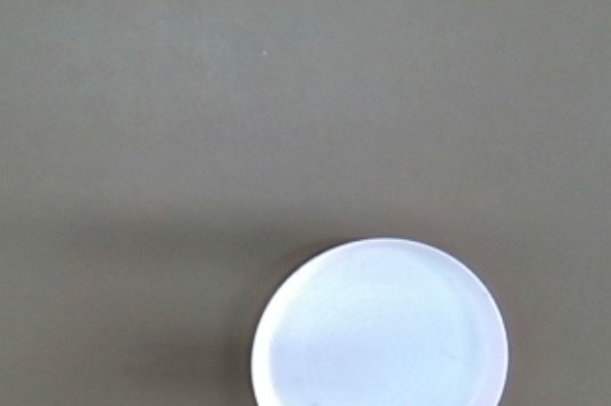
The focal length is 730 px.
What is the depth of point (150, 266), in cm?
52.8
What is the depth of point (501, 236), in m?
0.525
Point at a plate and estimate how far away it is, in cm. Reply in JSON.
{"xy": [379, 343], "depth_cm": 53.5}
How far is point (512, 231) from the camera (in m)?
0.524
